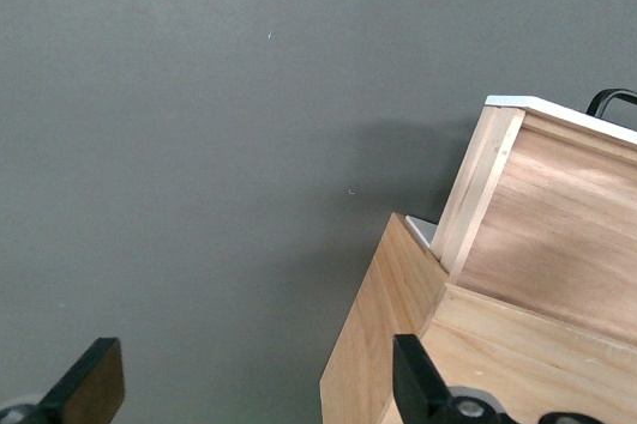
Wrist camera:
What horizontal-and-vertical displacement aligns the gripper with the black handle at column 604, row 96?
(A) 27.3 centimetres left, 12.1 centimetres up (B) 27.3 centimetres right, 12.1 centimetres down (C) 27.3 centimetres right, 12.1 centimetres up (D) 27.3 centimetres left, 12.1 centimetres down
(C) 27.3 centimetres right, 12.1 centimetres up
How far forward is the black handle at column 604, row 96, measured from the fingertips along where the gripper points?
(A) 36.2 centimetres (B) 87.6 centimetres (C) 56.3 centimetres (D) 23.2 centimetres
(D) 23.2 centimetres
